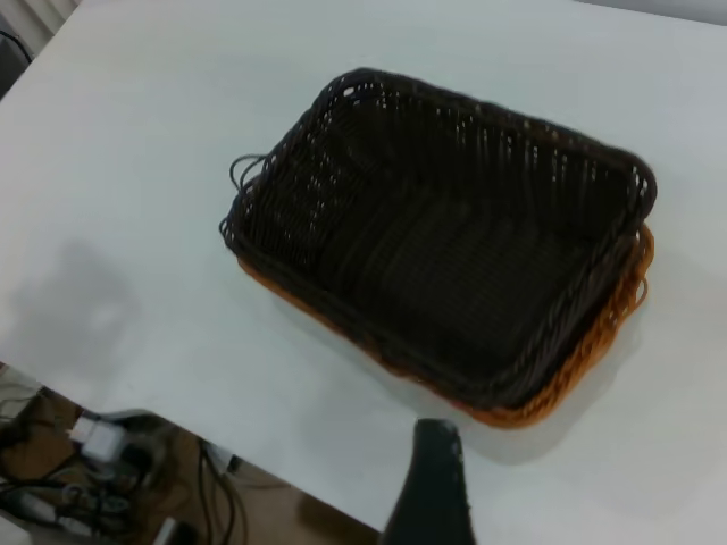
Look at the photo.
Question: What depth does the camera see the black basket at 454,251 at? Measure in centimeters.
Answer: Approximately 61.9 cm.

Question: Tell me which of pixel 352,102 and pixel 667,407 sits nearer to the lens.
Answer: Pixel 667,407.

Question: How much distance separates the camera from pixel 215,371? Measure in centimeters.
Answer: Approximately 64.9 cm.

Question: Find the depth of pixel 521,116. Measure in centimeters.
Answer: Approximately 51.6 cm.

Question: Distance of pixel 236,147 from the lens? Measure in centimeters.
Answer: Approximately 77.1 cm.

Question: What's the depth of pixel 666,337 in this frame? Measure in centimeters.
Answer: Approximately 55.6 cm.

Question: does pixel 668,365 sit further than 20 cm away from the lens
Return a boolean.
Answer: True

